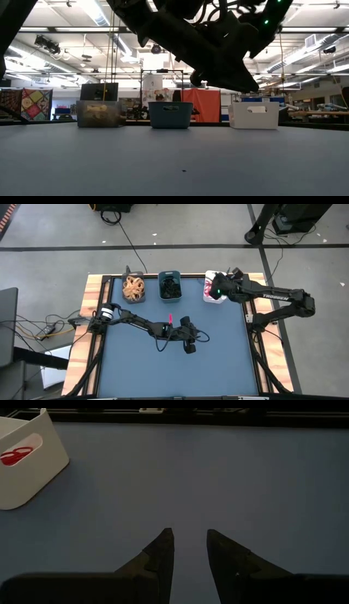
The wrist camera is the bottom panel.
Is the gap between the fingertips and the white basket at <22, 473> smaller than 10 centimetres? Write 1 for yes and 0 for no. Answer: 0
